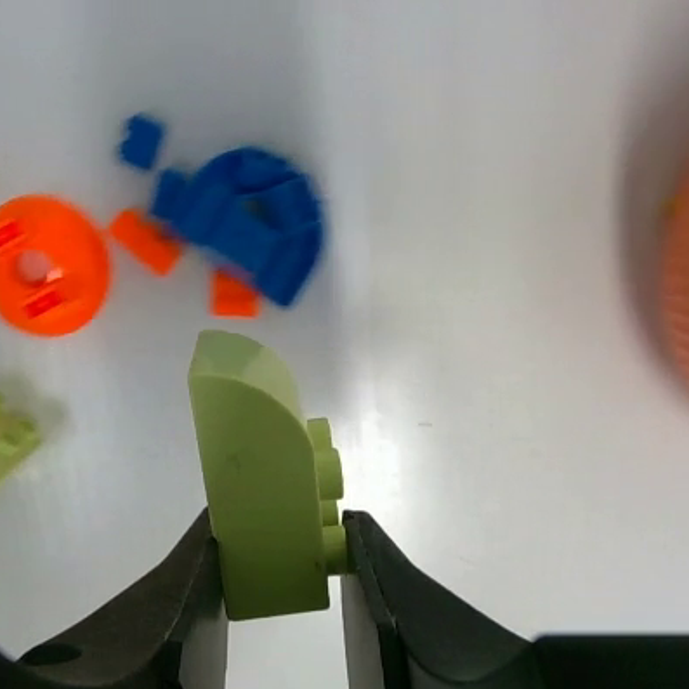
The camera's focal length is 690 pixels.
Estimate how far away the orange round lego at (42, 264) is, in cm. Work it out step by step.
Actual span ≈ 4.7 cm
Edge pixels: (3, 203), (81, 326)
Apparent span = √((81 - 3)² + (326 - 203)²) = 146 px
Depth = focal length × actual span / apparent span = 690 × 4.7 / 146 = 22.2 cm
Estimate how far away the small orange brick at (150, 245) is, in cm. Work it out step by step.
Actual span ≈ 2.4 cm
Edge pixels: (114, 219), (174, 263)
Apparent span = √((174 - 114)² + (263 - 219)²) = 74 px
Depth = focal length × actual span / apparent span = 690 × 2.4 / 74 = 22.4 cm
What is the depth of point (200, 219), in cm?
21.4
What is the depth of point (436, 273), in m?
0.235
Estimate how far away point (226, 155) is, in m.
0.213
